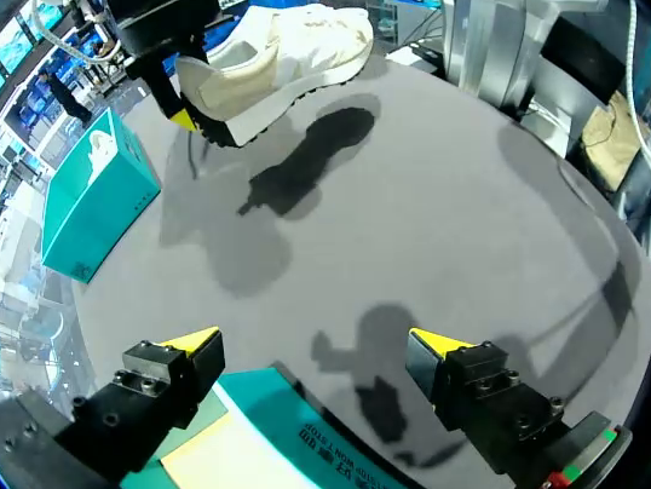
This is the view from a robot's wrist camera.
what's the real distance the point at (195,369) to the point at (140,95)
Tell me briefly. Around 161.4 inches.
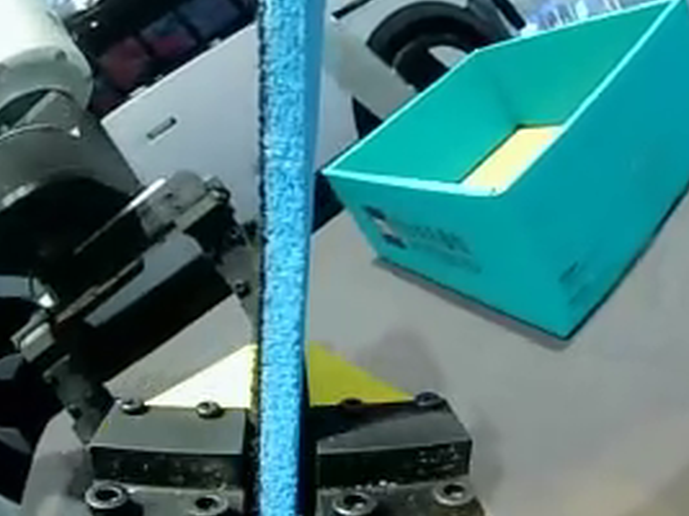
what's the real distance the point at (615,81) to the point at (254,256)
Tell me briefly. Around 12.2 inches.
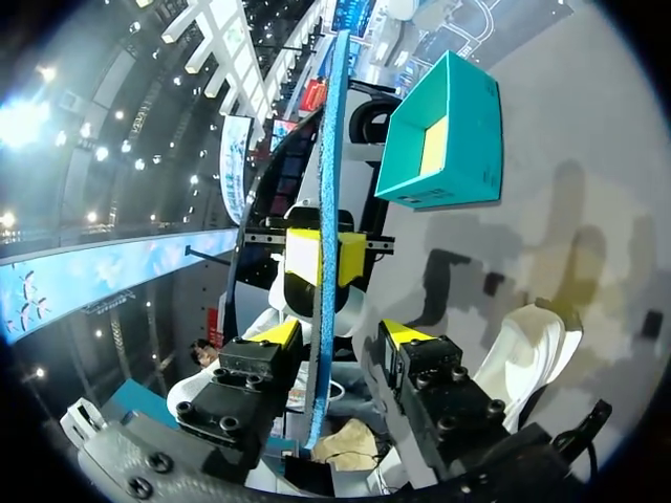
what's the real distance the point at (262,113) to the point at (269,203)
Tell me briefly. Around 219.4 inches.
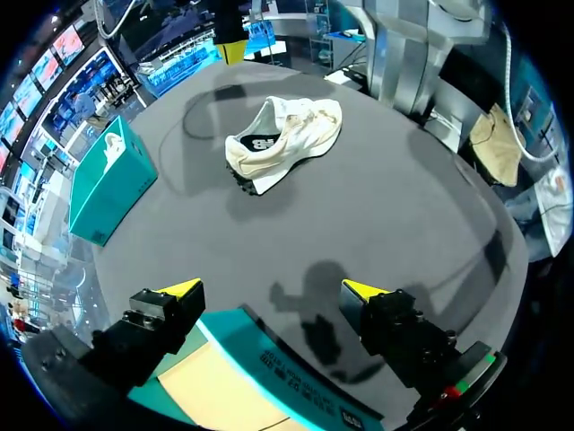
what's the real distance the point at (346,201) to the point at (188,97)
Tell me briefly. Around 29.0 inches.
